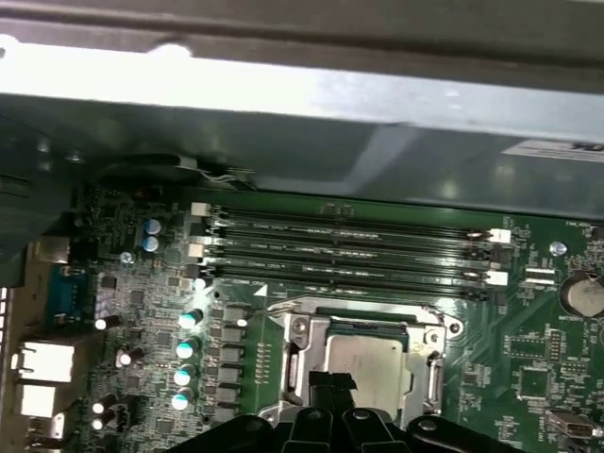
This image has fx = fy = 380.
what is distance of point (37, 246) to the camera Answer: roughly 0.174 meters
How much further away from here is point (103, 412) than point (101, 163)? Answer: roughly 0.042 meters
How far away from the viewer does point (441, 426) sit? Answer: roughly 0.105 meters
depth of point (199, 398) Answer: roughly 0.196 meters
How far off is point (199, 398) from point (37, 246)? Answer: roughly 0.110 meters
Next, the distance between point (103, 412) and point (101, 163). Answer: roughly 0.126 meters
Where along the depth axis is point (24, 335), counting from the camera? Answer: roughly 0.172 meters
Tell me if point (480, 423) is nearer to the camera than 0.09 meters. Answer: no
